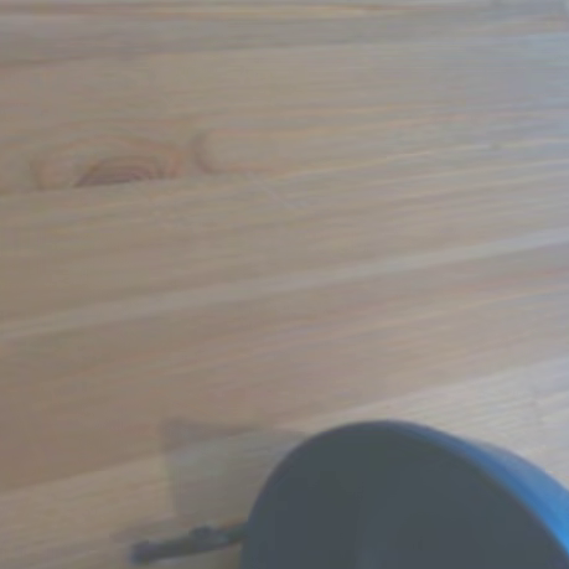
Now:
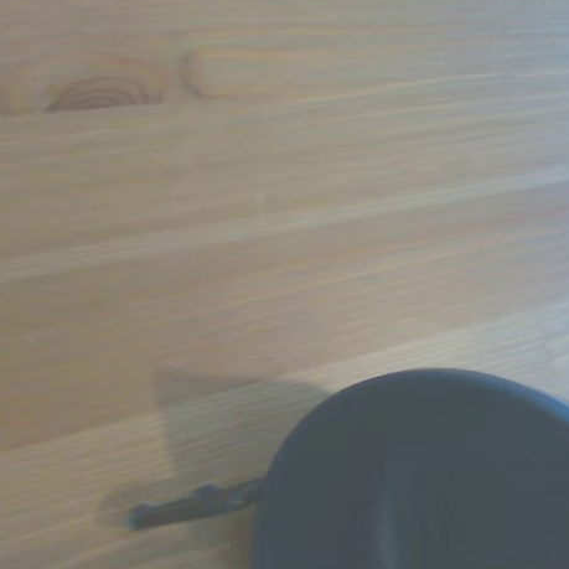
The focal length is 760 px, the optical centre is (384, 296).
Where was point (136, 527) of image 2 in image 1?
[137, 561]
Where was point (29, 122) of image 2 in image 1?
[58, 196]
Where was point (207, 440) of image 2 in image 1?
[206, 483]
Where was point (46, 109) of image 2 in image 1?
[74, 185]
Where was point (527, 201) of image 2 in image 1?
[519, 263]
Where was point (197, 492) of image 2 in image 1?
[195, 531]
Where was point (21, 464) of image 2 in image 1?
[38, 500]
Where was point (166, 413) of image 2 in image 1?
[170, 457]
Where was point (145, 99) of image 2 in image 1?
[162, 175]
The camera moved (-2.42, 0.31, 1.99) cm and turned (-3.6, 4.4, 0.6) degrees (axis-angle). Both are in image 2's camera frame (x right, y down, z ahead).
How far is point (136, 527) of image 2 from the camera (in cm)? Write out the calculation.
Match in image 1: (137, 561)
Lens distortion: small
Corrected for the turn = (137, 561) rotated by (3.6, -4.4, -0.6) degrees = (79, 518)
Disparity in x = 79 - 136 = -57 px
Pixels from centre = 79 - 384 = -305 px
Depth = (focal length * move right - pixels from centre * move ahead) / disparity = (760 * (-2.42) - (-305) * 1.99) / (-57) = (-1839.2 - (-606.95)) / (-57) = -1232.25 / (-57) = 21.6 cm
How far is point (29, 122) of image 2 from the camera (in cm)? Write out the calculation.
Match in image 1: (58, 196)
Lens distortion: small
Corrected for the turn = (58, 196) rotated by (3.6, -4.4, -0.6) degrees = (-19, 146)
Disparity in x = -19 - 29 = -48 px
Pixels from centre = -19 - 384 = -403 px
Depth = (focal length * move right - pixels from centre * move ahead) / disparity = (760 * (-2.42) - (-403) * 1.99) / (-48) = (-1839.2 - (-801.97)) / (-48) = -1037.23 / (-48) = 21.6 cm
